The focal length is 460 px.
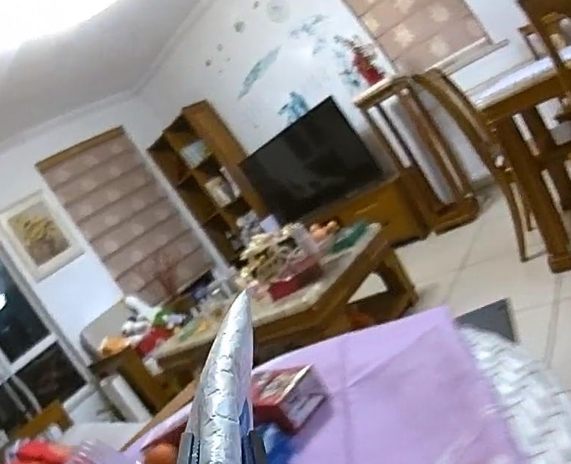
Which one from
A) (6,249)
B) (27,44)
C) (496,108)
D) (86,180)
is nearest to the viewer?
(496,108)

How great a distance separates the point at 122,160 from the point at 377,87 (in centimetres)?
280.2

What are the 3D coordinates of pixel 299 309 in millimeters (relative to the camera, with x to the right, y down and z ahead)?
(59, 311, 1849)

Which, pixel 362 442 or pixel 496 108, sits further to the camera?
pixel 496 108

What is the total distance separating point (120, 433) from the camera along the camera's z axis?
1914 mm

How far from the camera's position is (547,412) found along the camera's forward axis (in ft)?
0.72

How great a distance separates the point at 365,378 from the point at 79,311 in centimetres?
387.6

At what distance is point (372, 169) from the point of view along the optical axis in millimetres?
3520

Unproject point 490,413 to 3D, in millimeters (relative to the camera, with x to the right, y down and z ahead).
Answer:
(130, 102, 249)

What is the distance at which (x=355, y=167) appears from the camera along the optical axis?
358.8cm

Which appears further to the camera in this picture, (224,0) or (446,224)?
(224,0)

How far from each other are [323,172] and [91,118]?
260.1cm

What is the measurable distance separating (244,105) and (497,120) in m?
3.05

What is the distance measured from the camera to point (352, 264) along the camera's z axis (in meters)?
2.08

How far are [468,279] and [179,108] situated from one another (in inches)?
143.29

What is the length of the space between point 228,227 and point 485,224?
108.09 inches

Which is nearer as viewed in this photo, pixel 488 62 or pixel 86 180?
pixel 488 62

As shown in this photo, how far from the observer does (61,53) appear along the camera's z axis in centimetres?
327.5

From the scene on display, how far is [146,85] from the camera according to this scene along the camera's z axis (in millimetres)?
4936

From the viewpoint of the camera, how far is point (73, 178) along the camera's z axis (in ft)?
13.77

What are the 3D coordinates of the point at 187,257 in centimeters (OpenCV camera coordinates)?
(-100.0, 25.5, 468.3)

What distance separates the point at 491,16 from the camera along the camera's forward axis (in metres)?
2.89

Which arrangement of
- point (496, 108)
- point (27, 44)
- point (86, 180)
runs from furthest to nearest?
point (86, 180)
point (27, 44)
point (496, 108)
